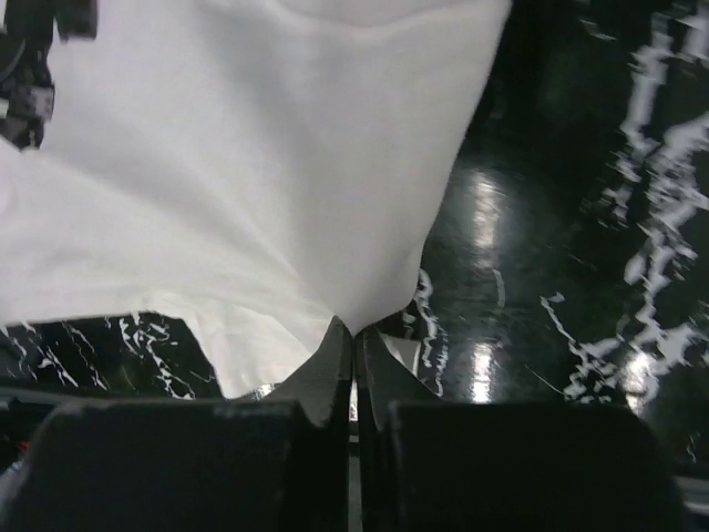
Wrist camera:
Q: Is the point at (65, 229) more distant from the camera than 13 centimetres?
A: Yes.
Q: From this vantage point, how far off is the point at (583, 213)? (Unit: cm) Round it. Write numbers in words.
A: Twenty-one centimetres.
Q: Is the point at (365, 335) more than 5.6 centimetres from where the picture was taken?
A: Yes.
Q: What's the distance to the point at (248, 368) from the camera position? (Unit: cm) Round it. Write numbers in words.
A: Twenty-nine centimetres.
